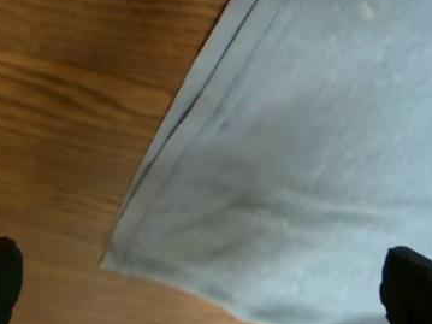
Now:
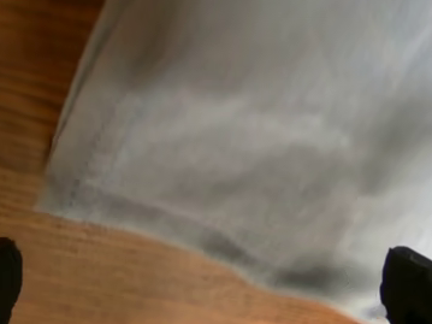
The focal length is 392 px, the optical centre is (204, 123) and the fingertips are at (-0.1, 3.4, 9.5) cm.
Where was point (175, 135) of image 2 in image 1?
[186, 221]
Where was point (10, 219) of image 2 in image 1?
[81, 274]
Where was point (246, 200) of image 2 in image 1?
[228, 261]
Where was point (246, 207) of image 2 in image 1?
[228, 266]
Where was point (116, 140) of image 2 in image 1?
[151, 224]
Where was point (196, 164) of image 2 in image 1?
[198, 239]
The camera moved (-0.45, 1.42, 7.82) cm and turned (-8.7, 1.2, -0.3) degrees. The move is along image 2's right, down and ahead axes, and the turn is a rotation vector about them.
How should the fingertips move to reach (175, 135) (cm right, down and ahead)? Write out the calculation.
In image 1: (186, 221)
Lens distortion: small
Corrected for the turn = (186, 221) rotated by (8.7, -1.2, 0.3) degrees = (178, 160)
Disparity in y = 160 − 135 = 25 px
Pixels from centre = 160 − 123 = 37 px
Depth = (focal length × move down − pixels from centre × move ahead) / disparity = (392 × 1.42 − 37 × 7.82) / 25 = (556.64 − 289.34) / 25 = 267.3 / 25 = 10.7 cm
Right of the camera = (x − centre x) × depth / focal length = (175 − 204) × 10.7 / 392 = -0.8 cm
Down from the camera = (y − centre y) × depth / focal length = (135 − 123) × 10.7 / 392 = 0.3 cm
Offset = (right, down, depth) − fingertips = (-0.8, 0.3, 10.7) − (-0.1, 3.4, 9.5) = (-0.7, -3.1, 1.2) cm
Is that point where the fingertips would close? no
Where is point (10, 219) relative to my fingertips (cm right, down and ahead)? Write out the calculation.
In image 1: (81, 274)
Lens distortion: small
Corrected for the turn = (81, 274) rotated by (8.7, -1.2, 0.3) degrees = (77, 209)
Disparity in x = 77 − 10 = 67 px
Pixels from centre = 77 − 204 = -127 px
Depth = (focal length × move right − pixels from centre × move ahead) / disparity = (392 × (-0.45) − (-127) × 7.82) / 67 = (-176.4 − (-993.14)) / 67 = 816.74 / 67 = 12.2 cm
Right of the camera = (x − centre x) × depth / focal length = (10 − 204) × 12.2 / 392 = -6.0 cm
Down from the camera = (y − centre y) × depth / focal length = (219 − 123) × 12.2 / 392 = 3.0 cm
Offset = (right, down, depth) − fingertips = (-6.0, 3.0, 12.2) − (-0.1, 3.4, 9.5) = (-5.9, -0.4, 2.7) cm
Is that point where the fingertips would close? no
